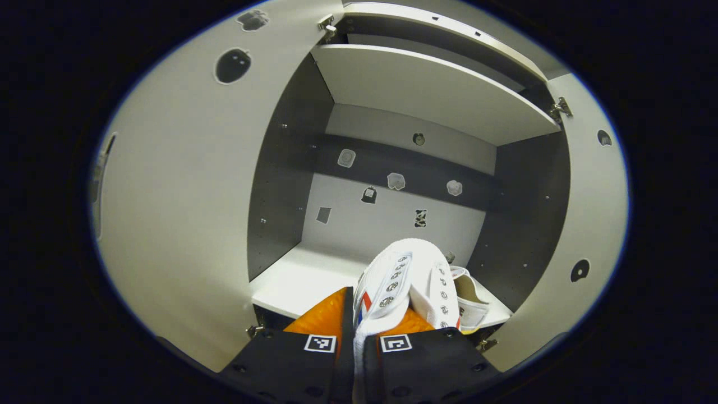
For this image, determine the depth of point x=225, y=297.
13.5 cm
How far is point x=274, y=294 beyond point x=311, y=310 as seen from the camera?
12.1 cm
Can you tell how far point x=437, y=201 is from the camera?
42.4 cm
